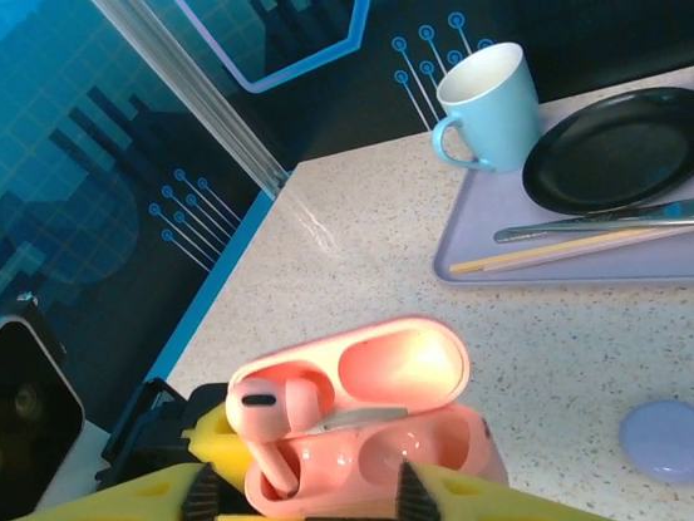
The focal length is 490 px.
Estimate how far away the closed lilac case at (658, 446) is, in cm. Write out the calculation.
Actual size ≈ 4.7 cm
Opposite edges: (658, 401), (658, 481)
Apparent size = 481 - 401 = 80 px
Depth = focal length · actual size / apparent size = 490 · 4.7 / 80 = 28.8 cm
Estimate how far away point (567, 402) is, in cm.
34.6
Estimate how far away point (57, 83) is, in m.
0.655
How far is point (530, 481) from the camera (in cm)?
33.1
